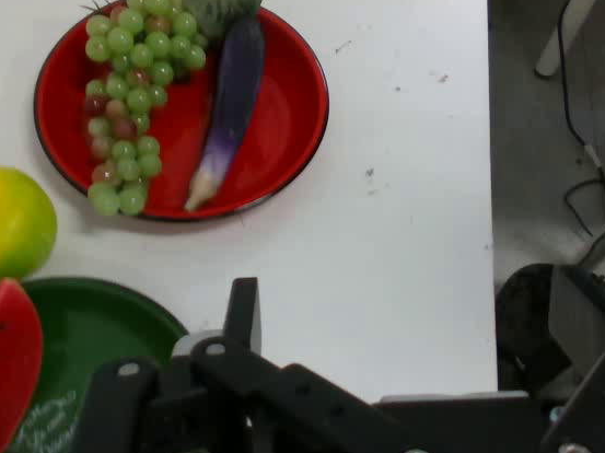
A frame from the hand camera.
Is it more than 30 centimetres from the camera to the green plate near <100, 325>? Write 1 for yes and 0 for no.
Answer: 1
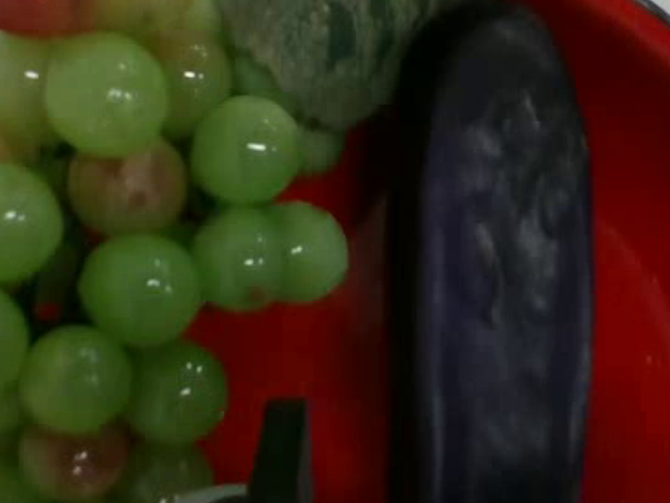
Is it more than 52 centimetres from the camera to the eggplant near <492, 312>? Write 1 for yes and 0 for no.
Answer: 0
